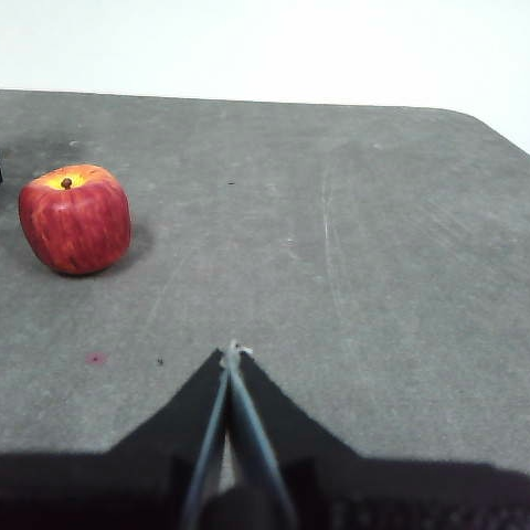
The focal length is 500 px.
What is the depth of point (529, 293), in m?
0.368
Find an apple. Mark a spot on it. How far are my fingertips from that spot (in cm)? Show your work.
Where the fingertips would meet: at (234, 359), depth ≈ 13.4 cm
Apple: at (73, 210), depth ≈ 31.6 cm
Forward = object depth - fingertip depth = 31.6 - 13.4 = 18.2 cm
Right of the fingertips ≈ -10.2 cm
Down from the fingertips ≈ -6.0 cm
Straight-line distance = √(forward² + right² + down²) = √(18.2² + (-10.2)² + (-6.0)²) = 21.7 cm
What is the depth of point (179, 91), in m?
0.709
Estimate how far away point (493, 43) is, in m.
0.688
